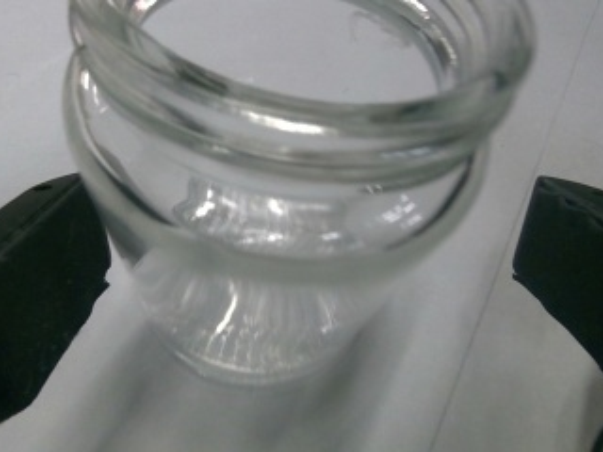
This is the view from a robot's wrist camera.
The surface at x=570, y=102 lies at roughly 23 cm from the camera.
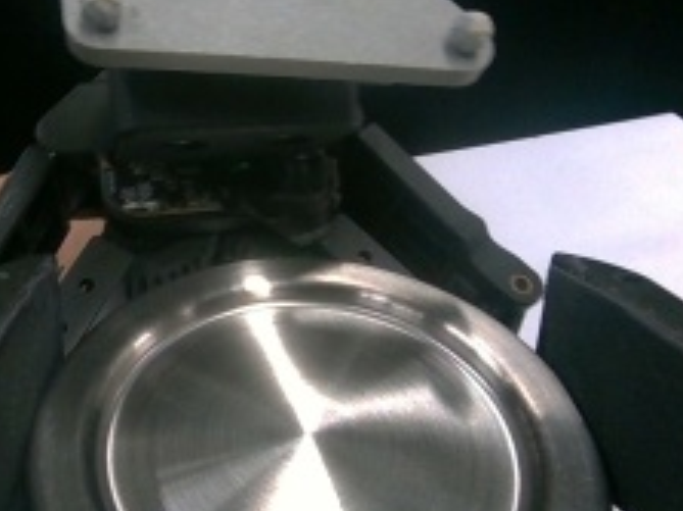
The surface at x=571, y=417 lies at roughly 8 cm from the camera.
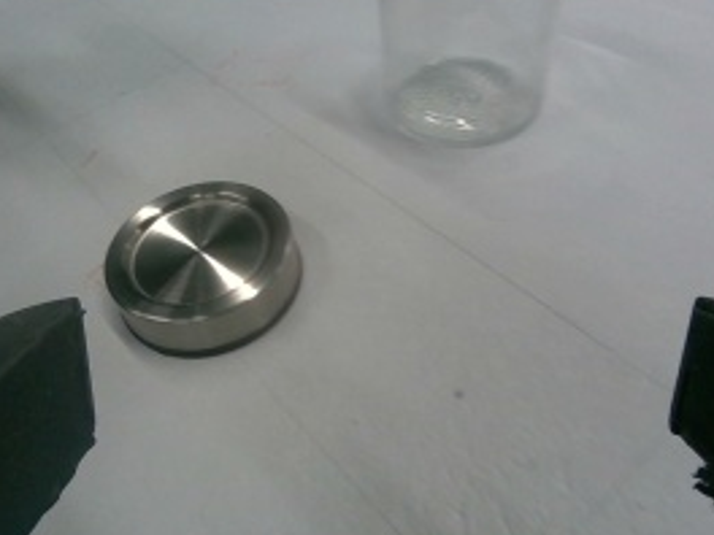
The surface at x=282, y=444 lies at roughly 19 cm from the camera.
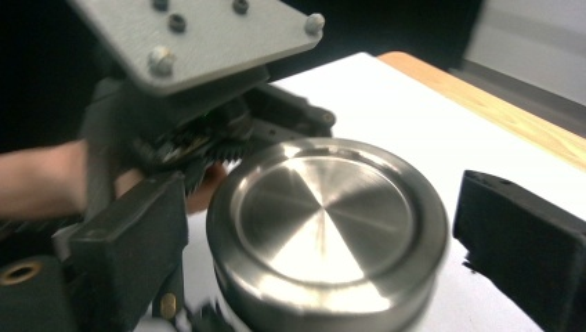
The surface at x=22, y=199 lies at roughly 19 cm from the camera.
